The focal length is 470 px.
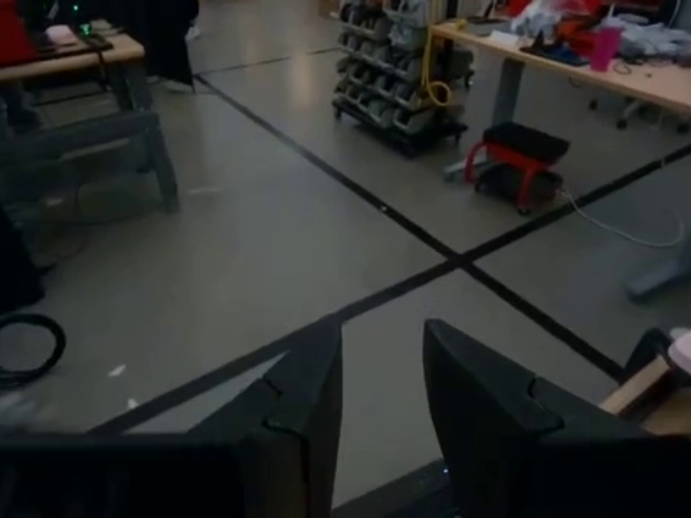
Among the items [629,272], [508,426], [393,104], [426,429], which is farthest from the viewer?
[393,104]

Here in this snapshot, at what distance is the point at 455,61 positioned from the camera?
261.2 centimetres

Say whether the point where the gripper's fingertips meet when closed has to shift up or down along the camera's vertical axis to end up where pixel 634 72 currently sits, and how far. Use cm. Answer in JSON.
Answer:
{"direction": "up", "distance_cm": 71.2}

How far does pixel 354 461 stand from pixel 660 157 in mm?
2641

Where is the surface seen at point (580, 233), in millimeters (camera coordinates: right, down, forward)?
(1126, -120, 2234)

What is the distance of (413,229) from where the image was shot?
2.291 m

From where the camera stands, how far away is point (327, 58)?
453.8 cm

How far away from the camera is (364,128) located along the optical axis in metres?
3.240

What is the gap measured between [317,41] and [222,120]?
6.794ft

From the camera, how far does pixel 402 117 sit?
2.757 m

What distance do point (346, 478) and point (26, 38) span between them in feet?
6.184

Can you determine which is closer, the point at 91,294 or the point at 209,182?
the point at 91,294

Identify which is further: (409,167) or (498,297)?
(409,167)

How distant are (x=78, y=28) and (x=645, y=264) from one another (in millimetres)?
2748

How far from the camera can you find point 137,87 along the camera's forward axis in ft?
6.727

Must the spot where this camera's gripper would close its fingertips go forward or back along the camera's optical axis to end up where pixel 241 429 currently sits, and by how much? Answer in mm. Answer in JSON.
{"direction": "back", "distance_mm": 51}

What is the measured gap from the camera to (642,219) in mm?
2314

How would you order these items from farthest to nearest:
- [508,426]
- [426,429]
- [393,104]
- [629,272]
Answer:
[393,104] → [629,272] → [426,429] → [508,426]

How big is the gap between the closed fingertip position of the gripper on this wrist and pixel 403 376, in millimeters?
1559

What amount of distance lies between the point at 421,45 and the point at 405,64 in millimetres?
145

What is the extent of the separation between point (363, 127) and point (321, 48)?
6.420 ft

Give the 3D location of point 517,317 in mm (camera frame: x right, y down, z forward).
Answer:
(669, 227, 1818)

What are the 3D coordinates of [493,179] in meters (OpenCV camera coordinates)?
(0.778, -0.422, 2.470)

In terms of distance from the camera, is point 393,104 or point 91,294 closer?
point 91,294

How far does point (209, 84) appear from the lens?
402.1 centimetres

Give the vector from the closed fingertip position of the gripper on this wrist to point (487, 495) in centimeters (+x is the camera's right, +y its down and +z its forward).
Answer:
(1.3, 1.7, -3.8)

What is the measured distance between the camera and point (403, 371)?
1619mm
